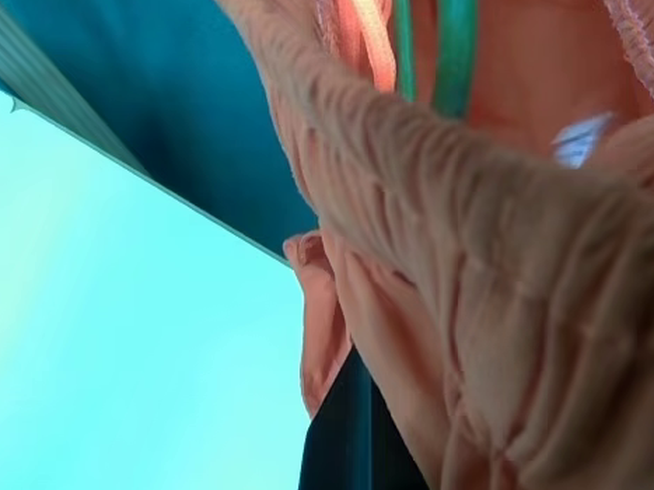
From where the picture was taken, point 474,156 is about 6.8 cm away.
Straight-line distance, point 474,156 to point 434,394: 3.1 cm.
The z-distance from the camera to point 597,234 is 6.3 cm.
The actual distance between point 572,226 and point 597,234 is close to 0.3 cm.
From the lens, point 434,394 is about 7.0 cm away.
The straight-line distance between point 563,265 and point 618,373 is 1.4 cm.
